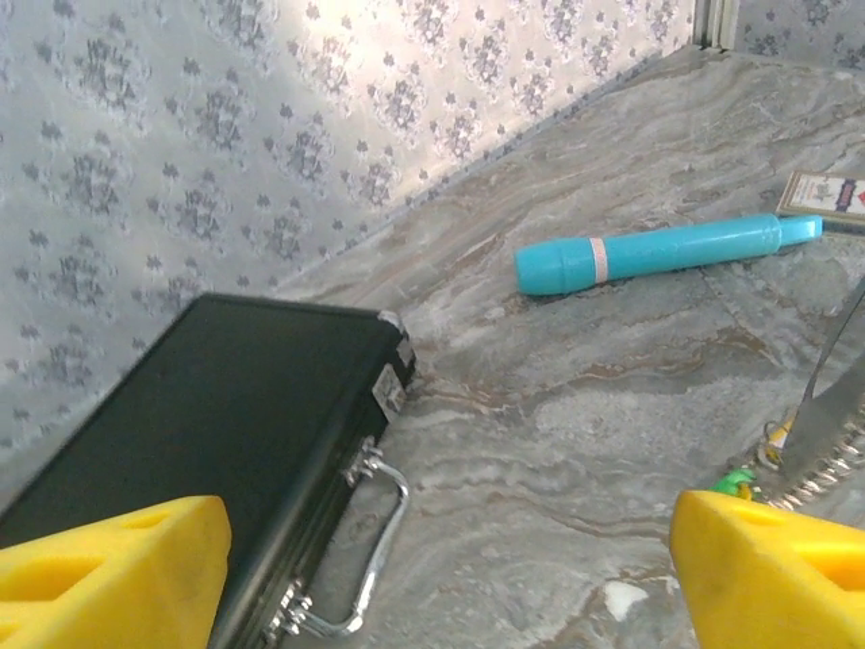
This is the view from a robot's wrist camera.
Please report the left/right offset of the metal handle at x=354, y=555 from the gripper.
left: 5.6 centimetres
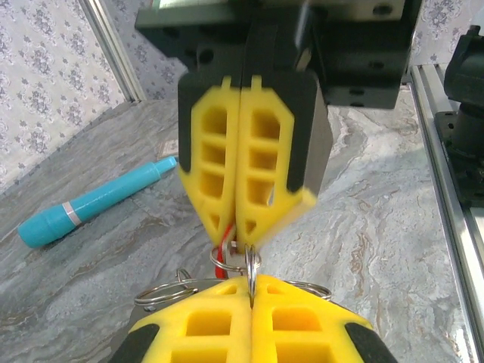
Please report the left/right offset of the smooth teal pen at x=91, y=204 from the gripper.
left: 22.7 centimetres
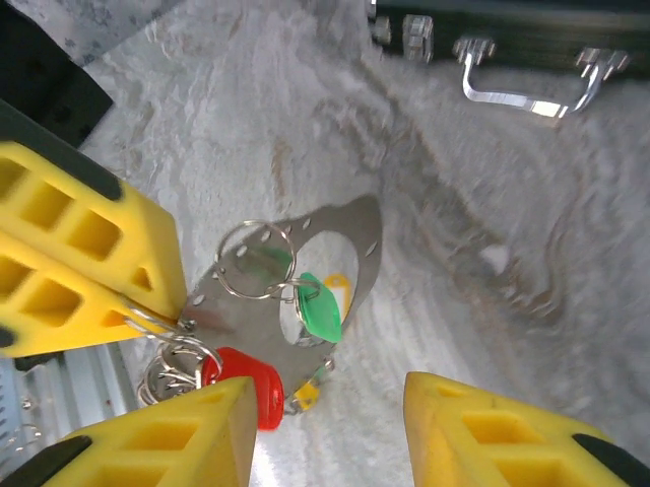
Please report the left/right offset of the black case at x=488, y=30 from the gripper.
right: 13.0 centimetres
